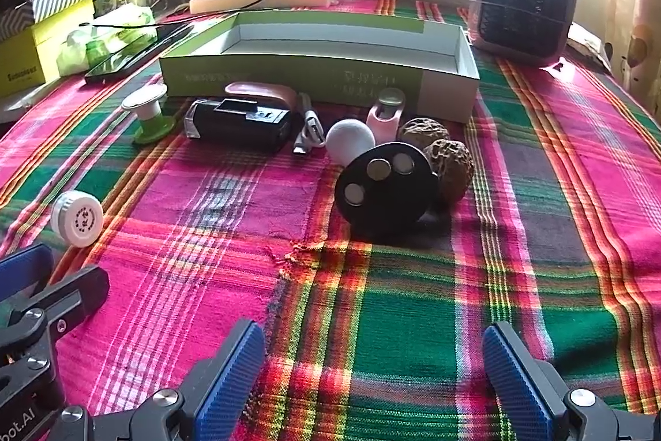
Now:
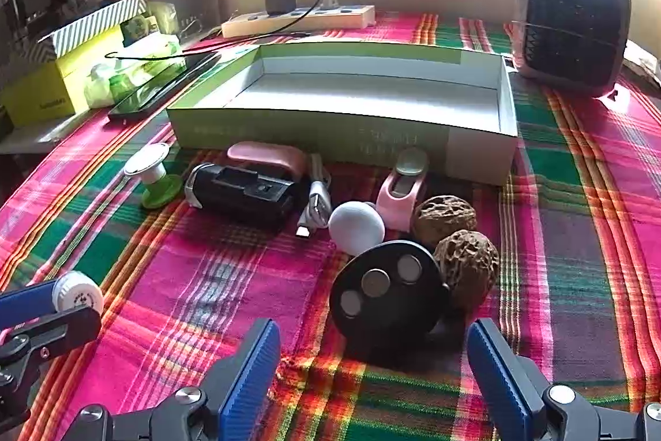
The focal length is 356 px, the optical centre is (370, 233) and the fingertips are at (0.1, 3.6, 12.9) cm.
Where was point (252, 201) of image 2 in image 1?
[254, 124]
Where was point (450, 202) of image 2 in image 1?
[429, 122]
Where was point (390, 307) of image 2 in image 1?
[387, 197]
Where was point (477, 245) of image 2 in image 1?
[457, 145]
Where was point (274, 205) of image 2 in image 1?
[274, 126]
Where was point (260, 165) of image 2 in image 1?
[258, 97]
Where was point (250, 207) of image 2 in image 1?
[250, 131]
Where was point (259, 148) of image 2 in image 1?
[254, 86]
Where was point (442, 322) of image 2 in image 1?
[429, 212]
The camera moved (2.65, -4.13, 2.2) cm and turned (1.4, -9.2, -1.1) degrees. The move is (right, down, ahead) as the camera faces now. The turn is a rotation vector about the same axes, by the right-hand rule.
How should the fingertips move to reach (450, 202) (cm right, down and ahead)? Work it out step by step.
Match in image 1: (429, 122)
Lens distortion: too large to triangulate
Depth ≈ 15.8 cm
Right of the camera = (x - centre x) × depth / focal length = (450 - 370) × 15.8 / 356 = 3.6 cm
Down from the camera = (y - centre y) × depth / focal length = (202 - 233) × 15.8 / 356 = -1.4 cm
Offset = (right, down, depth) - fingertips = (3.6, -1.4, 15.8) - (0.1, 3.6, 12.9) = (3.5, -5.0, 2.9) cm
Would the fingertips close on that exact spot? no
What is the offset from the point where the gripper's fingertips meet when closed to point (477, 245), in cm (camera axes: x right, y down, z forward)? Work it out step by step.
Match in image 1: (457, 145)
Lens distortion: small
Corrected for the turn = (457, 145) rotated by (-1.4, 9.2, 1.1) degrees = (522, 152)
Shift in y = 152 - 245 = -93 px
Pixels from centre = 152 - 233 = -81 px
Depth = (focal length × move down - pixels from centre × move ahead) / shift = (356 × (-4.13) - (-81) × 2.2) / (-93) = (-1470.28 - (-178.2)) / (-93) = -1292.08 / (-93) = 13.9 cm
Right of the camera = (x - centre x) × depth / focal length = (477 - 370) × 13.9 / 356 = 4.2 cm
Down from the camera = (y - centre y) × depth / focal length = (245 - 233) × 13.9 / 356 = 0.5 cm
Offset = (right, down, depth) - fingertips = (4.2, 0.5, 13.9) - (0.1, 3.6, 12.9) = (4.1, -3.1, 1.0) cm
Would the fingertips close on that exact spot? no
